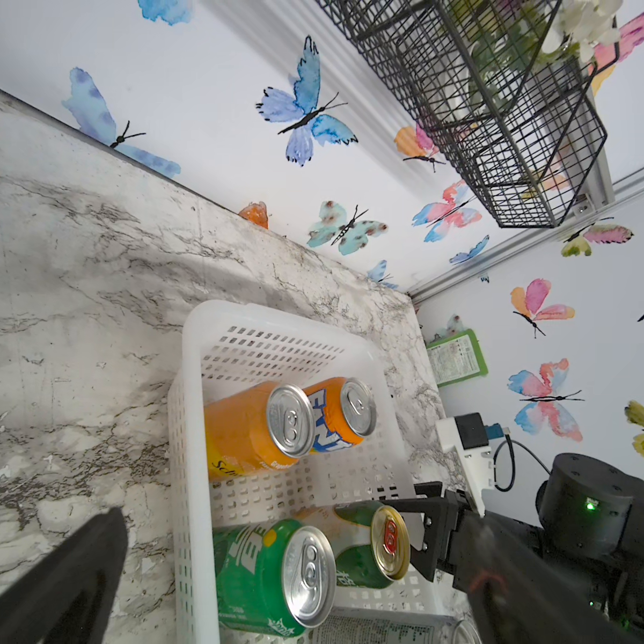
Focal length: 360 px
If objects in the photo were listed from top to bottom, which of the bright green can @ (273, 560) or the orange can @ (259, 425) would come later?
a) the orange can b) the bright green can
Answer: b
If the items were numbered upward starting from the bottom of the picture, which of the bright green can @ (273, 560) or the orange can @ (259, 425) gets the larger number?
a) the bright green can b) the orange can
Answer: b
